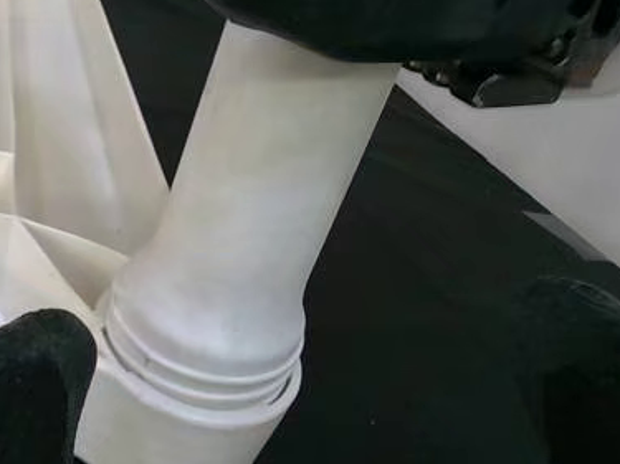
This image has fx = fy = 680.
What's the straight distance from the corner socket at 189,426 over to point 354,441 in cm? 9.5 cm
Depth of the corner socket at 189,426 from the viewer in cm? 17.3 cm
what's the real distance point 267,109 to point 204,448
[cm] 9.5 cm
Judging from the image, how far is point 619,408 from point 362,428 in cm? 19.1 cm
Which has the larger distance to the camera, point 528,200 or point 149,378? point 528,200
